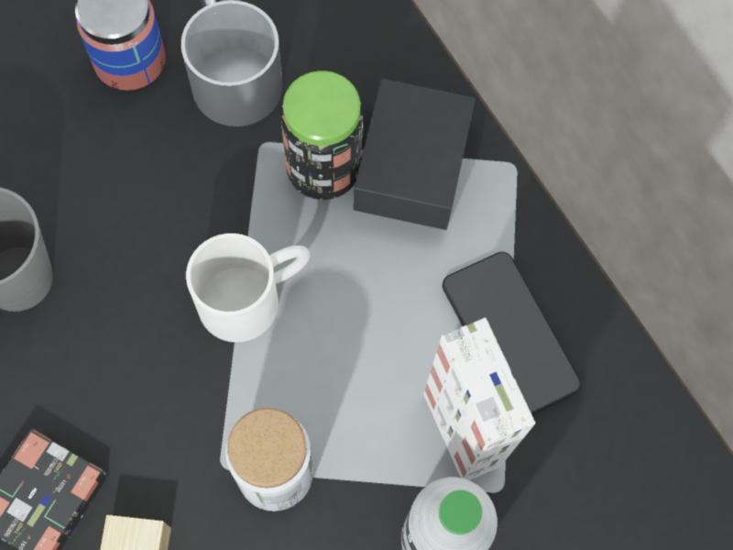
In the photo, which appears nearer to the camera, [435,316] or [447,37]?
[435,316]

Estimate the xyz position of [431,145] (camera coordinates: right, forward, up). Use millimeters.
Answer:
(58, 1022, 117)

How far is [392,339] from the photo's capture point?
1.015 metres

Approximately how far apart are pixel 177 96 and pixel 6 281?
27.2cm

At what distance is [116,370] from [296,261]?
0.186 meters

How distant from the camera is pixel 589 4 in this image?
138.5 centimetres

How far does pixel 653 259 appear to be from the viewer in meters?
1.588

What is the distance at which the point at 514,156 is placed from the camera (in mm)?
1078

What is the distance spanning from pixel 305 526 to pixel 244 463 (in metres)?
0.140

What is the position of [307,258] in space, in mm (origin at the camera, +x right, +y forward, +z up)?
(-52, 991, 14)

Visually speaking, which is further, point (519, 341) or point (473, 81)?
point (473, 81)

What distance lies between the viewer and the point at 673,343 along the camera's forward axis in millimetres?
1670

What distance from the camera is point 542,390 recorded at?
0.995 metres

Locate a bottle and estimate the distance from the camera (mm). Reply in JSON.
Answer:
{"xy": [450, 518], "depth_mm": 788}

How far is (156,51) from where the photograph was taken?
1059mm

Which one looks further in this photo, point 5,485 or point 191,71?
point 191,71

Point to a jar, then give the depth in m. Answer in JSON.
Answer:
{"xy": [270, 458], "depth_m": 0.849}

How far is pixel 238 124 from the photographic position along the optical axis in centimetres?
107.7

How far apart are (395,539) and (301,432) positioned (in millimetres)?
164
